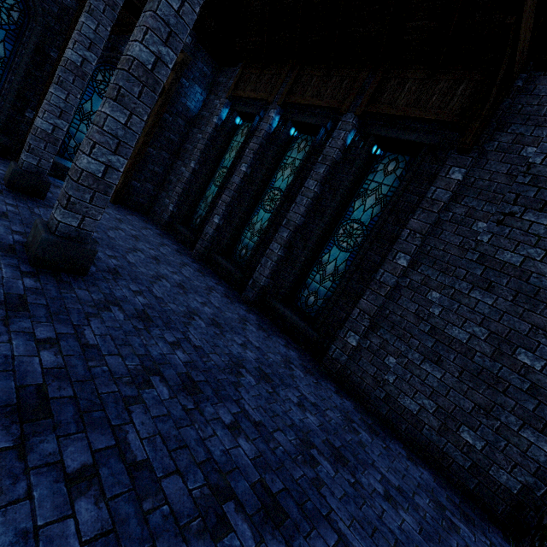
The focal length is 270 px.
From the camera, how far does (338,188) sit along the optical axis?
23.5ft

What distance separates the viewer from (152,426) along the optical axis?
98.7 inches

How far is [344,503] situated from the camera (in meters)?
2.86

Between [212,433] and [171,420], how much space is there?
0.44m

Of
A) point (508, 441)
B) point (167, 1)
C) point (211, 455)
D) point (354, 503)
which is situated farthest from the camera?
point (508, 441)

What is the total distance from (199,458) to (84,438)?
95 cm

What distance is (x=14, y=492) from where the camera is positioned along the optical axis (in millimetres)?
1606

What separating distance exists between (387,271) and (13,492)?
583 centimetres

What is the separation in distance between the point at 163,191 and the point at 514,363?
12.6 metres

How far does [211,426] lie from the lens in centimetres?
288

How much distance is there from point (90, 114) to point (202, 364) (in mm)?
10708

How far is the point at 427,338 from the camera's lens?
5.10m

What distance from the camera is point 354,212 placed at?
7012mm

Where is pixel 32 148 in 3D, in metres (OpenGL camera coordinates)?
(-5.49, 2.85, -6.22)

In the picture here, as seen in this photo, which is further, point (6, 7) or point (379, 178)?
point (6, 7)

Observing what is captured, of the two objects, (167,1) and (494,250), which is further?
(494,250)

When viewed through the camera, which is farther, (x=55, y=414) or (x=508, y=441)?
(x=508, y=441)

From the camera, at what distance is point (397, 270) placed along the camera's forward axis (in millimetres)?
5605

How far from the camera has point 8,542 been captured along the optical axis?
142 centimetres

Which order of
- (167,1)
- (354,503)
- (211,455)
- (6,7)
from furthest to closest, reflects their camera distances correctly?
1. (6,7)
2. (167,1)
3. (354,503)
4. (211,455)

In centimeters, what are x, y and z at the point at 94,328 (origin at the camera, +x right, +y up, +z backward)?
(-218, -67, -333)

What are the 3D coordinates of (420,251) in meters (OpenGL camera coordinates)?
(2.96, 0.44, -5.50)

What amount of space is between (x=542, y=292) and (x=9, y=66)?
1418cm
